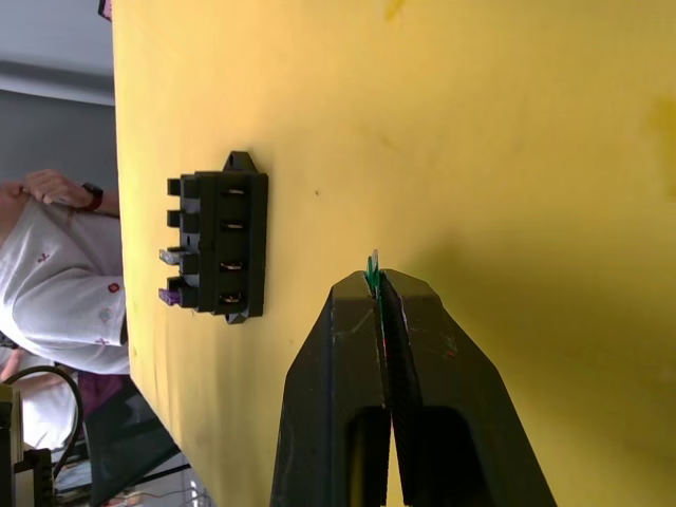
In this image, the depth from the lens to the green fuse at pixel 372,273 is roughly 11 centimetres.
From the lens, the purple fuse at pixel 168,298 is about 19 centimetres away.
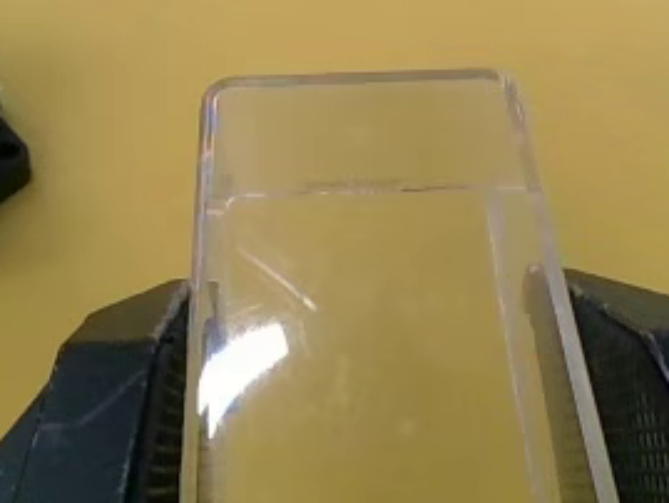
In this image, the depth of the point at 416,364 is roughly 10 centimetres.
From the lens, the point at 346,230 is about 11 centimetres away.
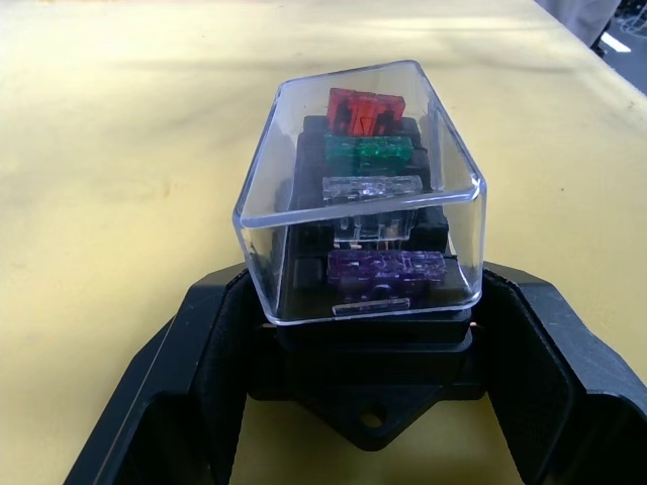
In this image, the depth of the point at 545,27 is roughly 29 centimetres.
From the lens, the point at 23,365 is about 9 centimetres away.
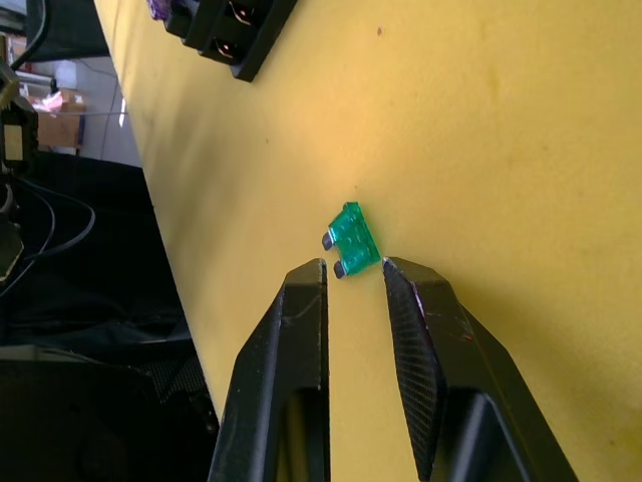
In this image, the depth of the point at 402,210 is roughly 10 centimetres.
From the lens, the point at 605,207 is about 7 centimetres away.
